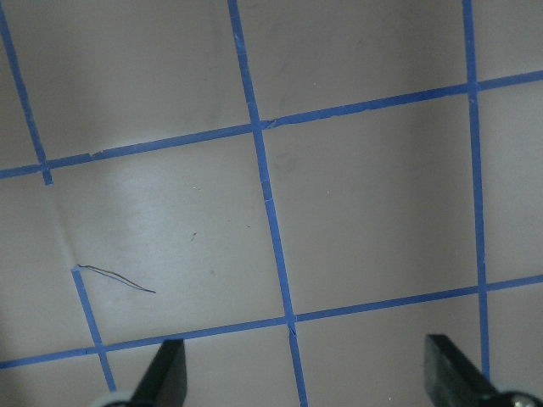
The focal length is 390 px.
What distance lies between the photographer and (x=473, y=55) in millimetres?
419

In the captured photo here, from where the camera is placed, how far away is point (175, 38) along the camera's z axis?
41.5 centimetres

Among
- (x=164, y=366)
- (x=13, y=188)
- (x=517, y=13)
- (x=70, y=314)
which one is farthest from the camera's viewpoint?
(x=70, y=314)

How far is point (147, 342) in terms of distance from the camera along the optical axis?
502 millimetres

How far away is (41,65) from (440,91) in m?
0.432

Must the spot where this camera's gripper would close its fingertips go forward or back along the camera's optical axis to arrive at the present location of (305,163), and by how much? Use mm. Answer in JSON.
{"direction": "forward", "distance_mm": 287}

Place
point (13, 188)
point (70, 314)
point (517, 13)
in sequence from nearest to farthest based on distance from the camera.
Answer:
1. point (517, 13)
2. point (13, 188)
3. point (70, 314)

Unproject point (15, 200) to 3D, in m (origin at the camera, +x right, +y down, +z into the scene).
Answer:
(-0.300, -0.004, 0.458)

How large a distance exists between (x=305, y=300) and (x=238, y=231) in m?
0.120

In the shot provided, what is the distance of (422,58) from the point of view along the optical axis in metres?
0.420

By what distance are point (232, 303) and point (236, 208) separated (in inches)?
4.84

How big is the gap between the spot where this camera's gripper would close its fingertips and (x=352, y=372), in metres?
0.399

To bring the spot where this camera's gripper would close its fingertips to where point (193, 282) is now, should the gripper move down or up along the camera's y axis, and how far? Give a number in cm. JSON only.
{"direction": "down", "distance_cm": 3.9}

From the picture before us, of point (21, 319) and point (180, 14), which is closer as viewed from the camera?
point (180, 14)

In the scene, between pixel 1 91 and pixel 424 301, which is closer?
pixel 1 91

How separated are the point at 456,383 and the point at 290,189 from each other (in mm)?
344

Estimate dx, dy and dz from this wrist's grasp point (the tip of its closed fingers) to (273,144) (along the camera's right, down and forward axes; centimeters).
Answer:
(-1.1, -12.4, 28.2)

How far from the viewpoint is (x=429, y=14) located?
41.0 cm

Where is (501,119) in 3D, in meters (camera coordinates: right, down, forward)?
(0.252, -0.092, 0.435)

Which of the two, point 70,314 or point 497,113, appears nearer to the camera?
point 497,113

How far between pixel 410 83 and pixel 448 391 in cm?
36.8

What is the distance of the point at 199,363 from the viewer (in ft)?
1.672

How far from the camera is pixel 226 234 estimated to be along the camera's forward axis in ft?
1.534

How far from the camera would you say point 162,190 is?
1.493ft

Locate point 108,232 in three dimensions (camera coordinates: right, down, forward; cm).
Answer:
(-19.5, 3.5, 46.7)

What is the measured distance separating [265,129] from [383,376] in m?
0.352

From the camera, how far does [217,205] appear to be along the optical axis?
0.459m
